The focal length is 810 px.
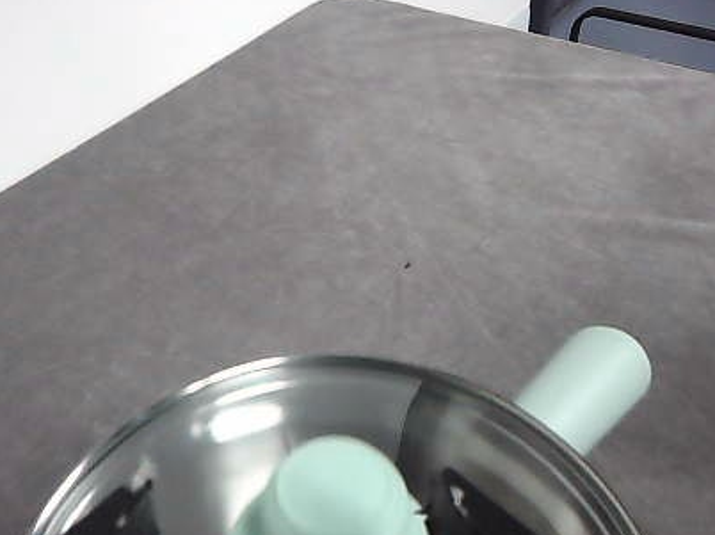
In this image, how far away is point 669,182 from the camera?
600 millimetres

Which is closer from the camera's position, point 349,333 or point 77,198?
point 349,333

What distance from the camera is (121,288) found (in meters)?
0.492

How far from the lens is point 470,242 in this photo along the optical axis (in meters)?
0.540

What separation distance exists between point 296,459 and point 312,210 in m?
0.398

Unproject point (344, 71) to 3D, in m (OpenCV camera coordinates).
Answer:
(-0.012, -0.172, 0.720)

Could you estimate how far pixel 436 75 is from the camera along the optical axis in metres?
0.717

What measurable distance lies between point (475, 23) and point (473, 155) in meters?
0.234

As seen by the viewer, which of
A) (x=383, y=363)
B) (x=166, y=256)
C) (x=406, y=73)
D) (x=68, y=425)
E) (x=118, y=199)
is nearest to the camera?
(x=383, y=363)

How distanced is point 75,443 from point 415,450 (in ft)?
0.718

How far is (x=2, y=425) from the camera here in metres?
0.405

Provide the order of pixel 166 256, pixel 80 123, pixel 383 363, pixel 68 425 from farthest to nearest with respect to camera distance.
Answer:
pixel 80 123
pixel 166 256
pixel 68 425
pixel 383 363

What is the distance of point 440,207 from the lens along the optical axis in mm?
569

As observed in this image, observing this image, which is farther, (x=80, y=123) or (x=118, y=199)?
(x=80, y=123)

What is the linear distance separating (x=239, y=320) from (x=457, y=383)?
0.802 ft

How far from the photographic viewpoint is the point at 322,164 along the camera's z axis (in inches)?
23.92

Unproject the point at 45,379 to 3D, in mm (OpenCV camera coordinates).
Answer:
(-171, 62, 431)

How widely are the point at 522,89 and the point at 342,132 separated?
0.166m

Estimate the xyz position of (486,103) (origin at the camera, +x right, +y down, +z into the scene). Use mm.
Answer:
(105, -134, 683)

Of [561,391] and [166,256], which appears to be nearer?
[561,391]

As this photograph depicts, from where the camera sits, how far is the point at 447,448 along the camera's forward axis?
0.250 metres

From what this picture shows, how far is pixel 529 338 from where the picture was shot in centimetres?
47.1

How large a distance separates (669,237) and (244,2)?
0.421m
